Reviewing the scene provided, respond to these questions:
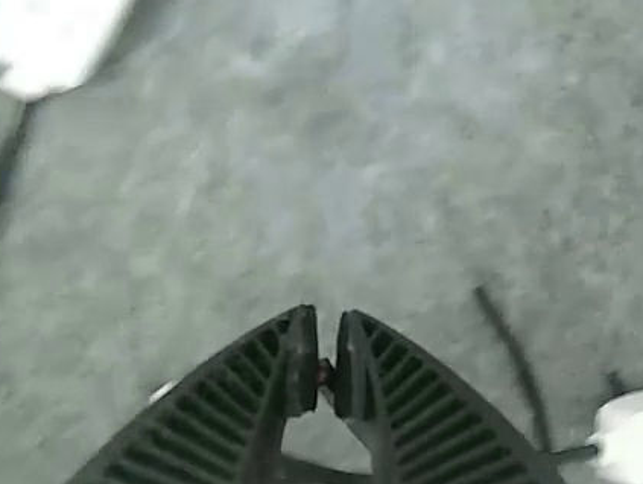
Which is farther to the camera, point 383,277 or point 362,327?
point 383,277

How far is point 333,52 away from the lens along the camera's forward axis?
0.772 feet

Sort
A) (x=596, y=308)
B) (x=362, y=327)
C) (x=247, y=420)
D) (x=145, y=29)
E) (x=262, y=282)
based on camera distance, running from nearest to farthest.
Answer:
(x=247, y=420)
(x=362, y=327)
(x=145, y=29)
(x=262, y=282)
(x=596, y=308)

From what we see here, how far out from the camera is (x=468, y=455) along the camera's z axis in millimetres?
92

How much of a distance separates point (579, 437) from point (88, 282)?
0.20 meters

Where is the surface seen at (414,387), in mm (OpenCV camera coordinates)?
(15, 23, 110)

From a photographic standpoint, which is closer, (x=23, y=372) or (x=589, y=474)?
(x=23, y=372)

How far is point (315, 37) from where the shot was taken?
0.765ft

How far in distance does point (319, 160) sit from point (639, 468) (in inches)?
6.52

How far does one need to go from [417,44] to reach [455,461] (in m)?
0.18

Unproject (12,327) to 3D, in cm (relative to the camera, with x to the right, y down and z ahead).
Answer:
(-10.0, 2.8, 23.6)

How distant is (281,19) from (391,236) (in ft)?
0.28

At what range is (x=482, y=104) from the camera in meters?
0.25

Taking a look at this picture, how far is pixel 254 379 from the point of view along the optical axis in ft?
0.37

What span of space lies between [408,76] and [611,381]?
0.492ft

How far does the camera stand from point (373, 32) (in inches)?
9.29

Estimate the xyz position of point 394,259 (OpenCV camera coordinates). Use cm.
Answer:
(2.7, 0.6, 25.2)

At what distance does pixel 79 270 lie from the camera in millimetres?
236

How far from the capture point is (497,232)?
0.838ft

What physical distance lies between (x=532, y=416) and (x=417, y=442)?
194 mm

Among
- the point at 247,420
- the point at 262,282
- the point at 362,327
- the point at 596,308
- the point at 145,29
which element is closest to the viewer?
the point at 247,420

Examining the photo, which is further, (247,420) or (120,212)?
(120,212)

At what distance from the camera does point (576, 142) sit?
0.833 feet
